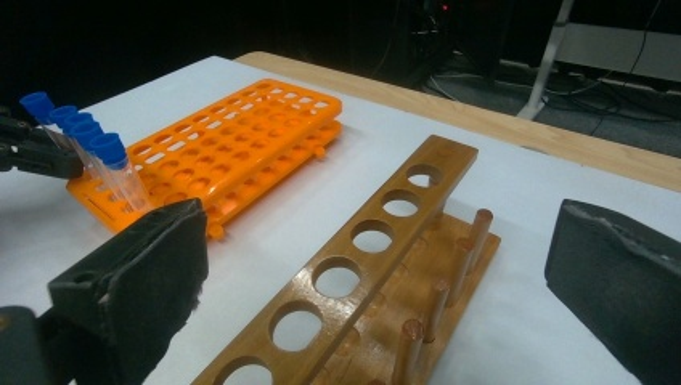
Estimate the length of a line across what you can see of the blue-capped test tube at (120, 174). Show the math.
Actual span ≈ 1.6 cm
Edge pixels: (111, 179), (134, 167)
Span in the image = √((134 − 111)² + (179 − 167)²) = 26 px
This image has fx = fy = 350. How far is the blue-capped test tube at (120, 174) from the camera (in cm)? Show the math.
Distance = focal length × actual span ÷ span in the image = 350 × 1.6 ÷ 26 = 21.5 cm
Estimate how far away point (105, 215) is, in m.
0.260
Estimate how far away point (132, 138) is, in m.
0.434
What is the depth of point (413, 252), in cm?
25.9
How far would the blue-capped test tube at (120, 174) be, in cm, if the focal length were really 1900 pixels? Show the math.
Distance = focal length × actual span ÷ span in the image = 1900 × 1.6 ÷ 26 = 116.9 cm
